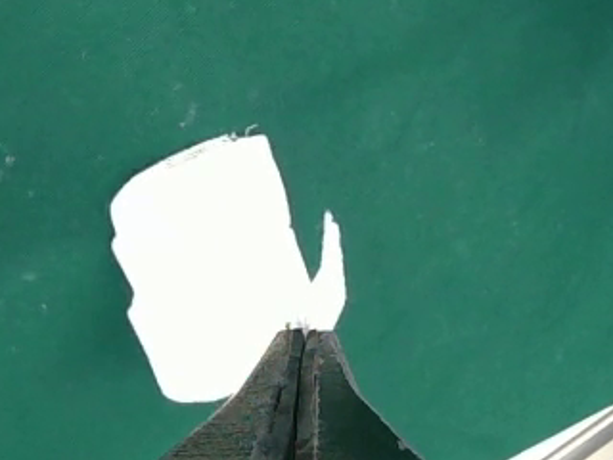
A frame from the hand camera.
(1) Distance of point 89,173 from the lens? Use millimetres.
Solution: 191 mm.
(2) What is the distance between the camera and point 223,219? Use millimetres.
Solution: 208 mm.
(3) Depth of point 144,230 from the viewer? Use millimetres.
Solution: 201 mm.
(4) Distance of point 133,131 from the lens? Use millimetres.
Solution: 190 mm.
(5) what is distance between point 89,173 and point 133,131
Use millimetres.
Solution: 15 mm.
